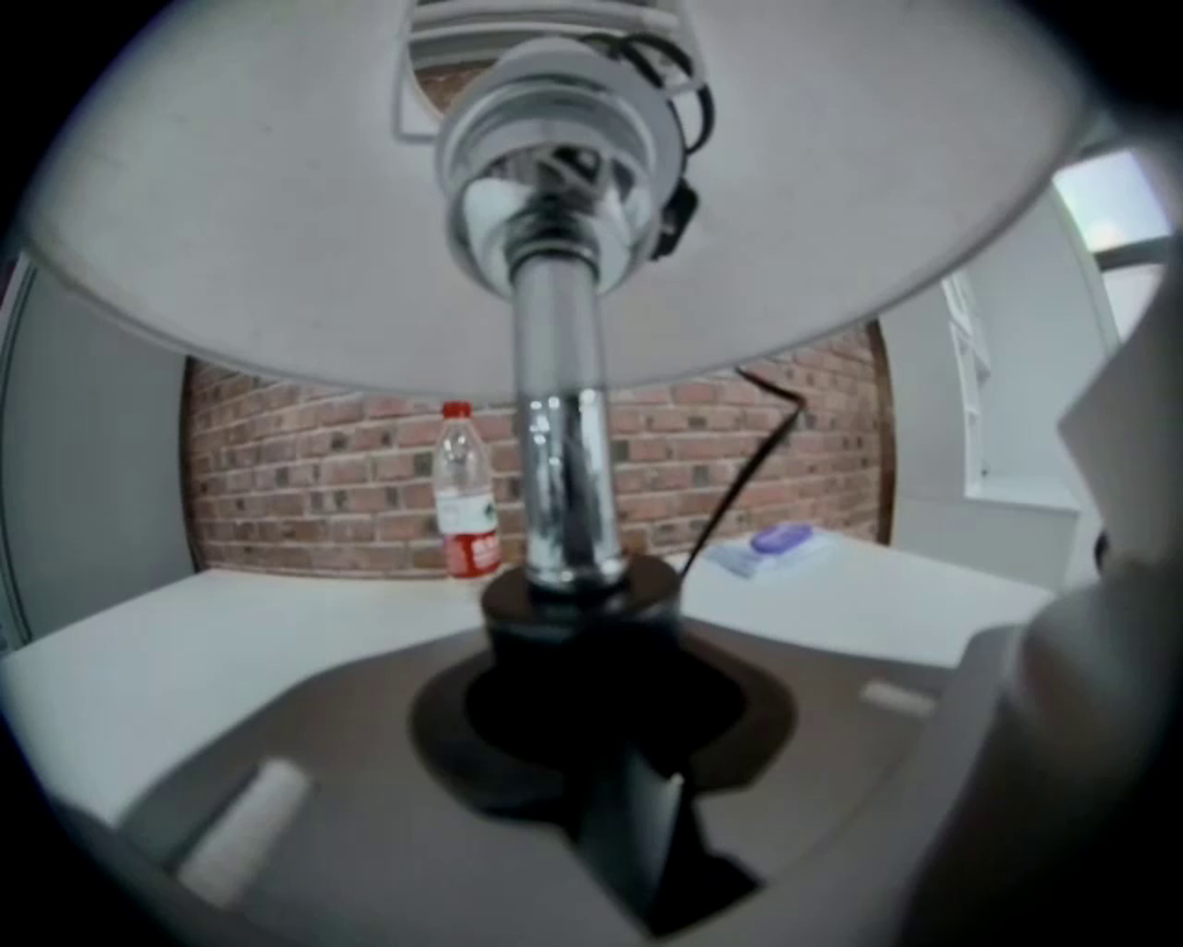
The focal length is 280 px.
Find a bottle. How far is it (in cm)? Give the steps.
Location: (463, 491)
Endpoints: (432, 494), (493, 486)
Size in pixels = sqrt((493 - 432)^2 + (494 - 486)^2) = 62 px
Physical size: about 6.6 cm
Distance = focal length * physical size / size in pixels = 280 * 6.6 / 62 = 29.8 cm
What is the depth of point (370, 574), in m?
0.454
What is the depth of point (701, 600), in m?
0.272
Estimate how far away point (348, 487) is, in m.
0.441
